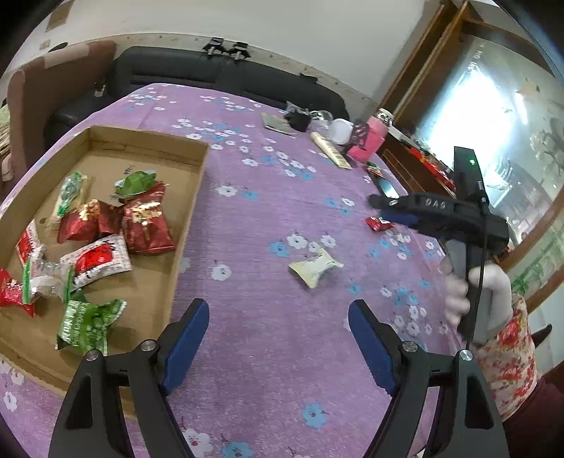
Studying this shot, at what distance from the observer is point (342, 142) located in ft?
1.914

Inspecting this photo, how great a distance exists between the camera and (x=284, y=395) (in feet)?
0.455

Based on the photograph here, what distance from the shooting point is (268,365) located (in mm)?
152

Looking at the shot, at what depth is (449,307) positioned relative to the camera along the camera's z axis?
0.170 m

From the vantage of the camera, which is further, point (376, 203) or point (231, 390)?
point (376, 203)

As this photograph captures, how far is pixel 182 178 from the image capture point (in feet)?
0.812

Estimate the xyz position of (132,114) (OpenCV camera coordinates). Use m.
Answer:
(-0.293, -0.258, 0.303)

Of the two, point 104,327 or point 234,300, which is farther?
point 234,300

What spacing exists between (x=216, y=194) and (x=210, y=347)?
182 millimetres

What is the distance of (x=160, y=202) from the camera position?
165mm

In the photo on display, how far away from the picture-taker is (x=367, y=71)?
4.258 feet

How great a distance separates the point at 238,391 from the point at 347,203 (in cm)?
34.6

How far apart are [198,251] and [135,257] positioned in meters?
0.062

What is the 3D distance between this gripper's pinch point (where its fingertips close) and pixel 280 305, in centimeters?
6.8

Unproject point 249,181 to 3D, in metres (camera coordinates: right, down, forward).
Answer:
(-0.042, -0.089, 0.302)

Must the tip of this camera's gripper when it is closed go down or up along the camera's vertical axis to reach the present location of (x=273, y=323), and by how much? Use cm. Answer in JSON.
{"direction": "down", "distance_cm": 3.6}

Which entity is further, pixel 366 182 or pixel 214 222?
pixel 366 182

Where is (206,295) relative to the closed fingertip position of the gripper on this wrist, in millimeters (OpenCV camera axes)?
(-60, 9, 42)

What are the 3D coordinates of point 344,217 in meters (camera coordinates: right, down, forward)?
(0.109, -0.042, 0.343)

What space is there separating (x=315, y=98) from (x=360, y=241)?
57.50 inches

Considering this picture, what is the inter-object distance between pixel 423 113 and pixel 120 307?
1.881 metres

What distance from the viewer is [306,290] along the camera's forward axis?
21.8 centimetres

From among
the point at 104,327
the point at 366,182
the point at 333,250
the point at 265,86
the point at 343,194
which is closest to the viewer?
the point at 104,327

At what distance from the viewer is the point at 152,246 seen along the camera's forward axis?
0.157m

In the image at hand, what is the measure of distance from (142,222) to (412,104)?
5.724ft

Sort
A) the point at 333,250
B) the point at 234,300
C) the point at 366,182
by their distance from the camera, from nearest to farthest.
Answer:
the point at 234,300 < the point at 333,250 < the point at 366,182

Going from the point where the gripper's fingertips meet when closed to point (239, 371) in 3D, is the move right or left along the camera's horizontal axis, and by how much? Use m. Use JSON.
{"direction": "left", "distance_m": 0.029}
